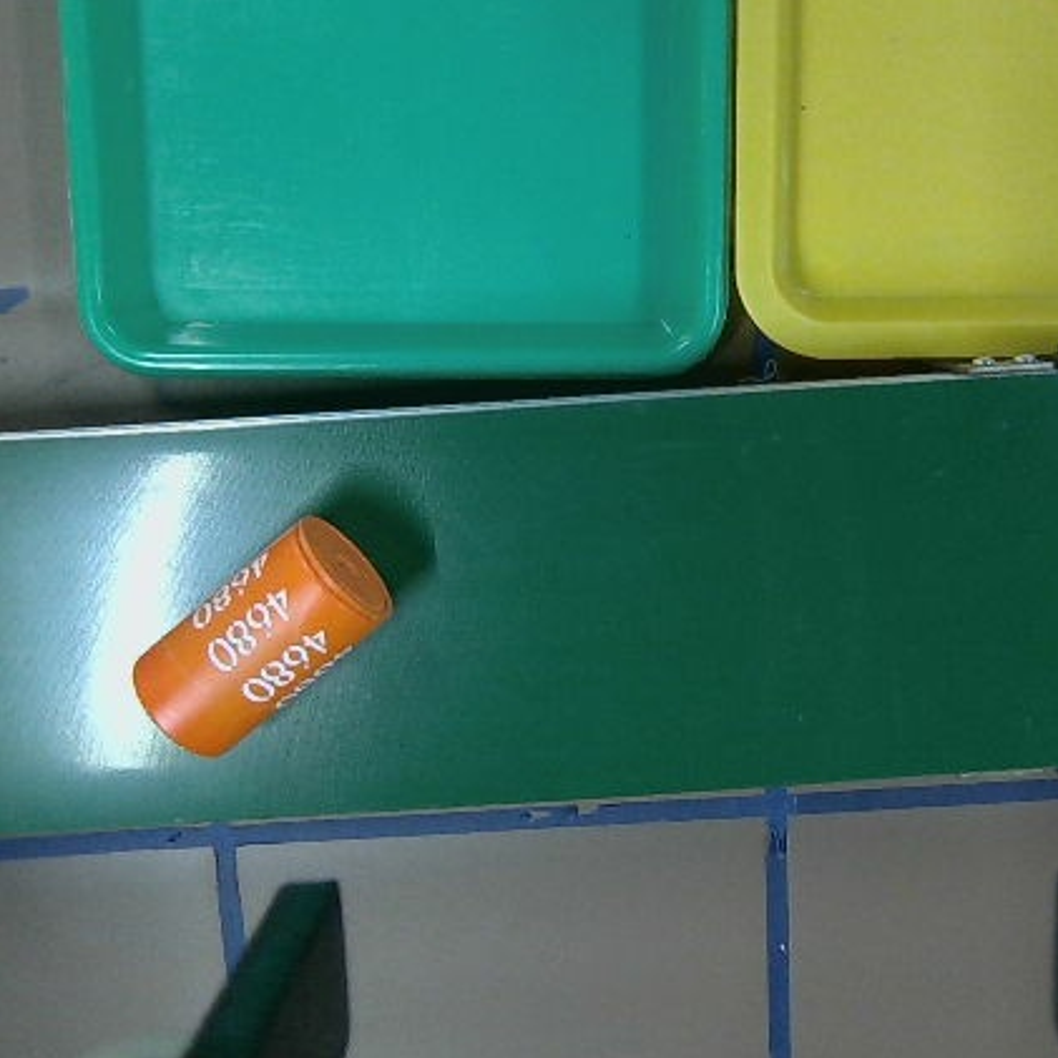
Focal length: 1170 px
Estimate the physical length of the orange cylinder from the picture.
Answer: 3.6 in
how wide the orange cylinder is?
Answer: 1.8 in
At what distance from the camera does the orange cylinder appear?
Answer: 15.7 in
